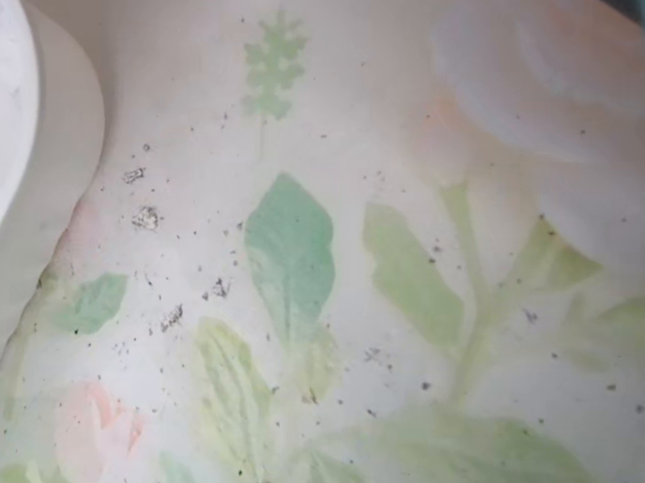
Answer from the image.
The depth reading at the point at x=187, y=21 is twenty-three centimetres.
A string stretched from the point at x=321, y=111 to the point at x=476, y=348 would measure nine centimetres.
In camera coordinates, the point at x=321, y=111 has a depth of twenty-two centimetres.
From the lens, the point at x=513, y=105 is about twenty-one centimetres away.
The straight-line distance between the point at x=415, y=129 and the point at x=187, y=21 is nine centimetres.
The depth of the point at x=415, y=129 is twenty-two centimetres.
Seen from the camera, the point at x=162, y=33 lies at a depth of twenty-three centimetres.
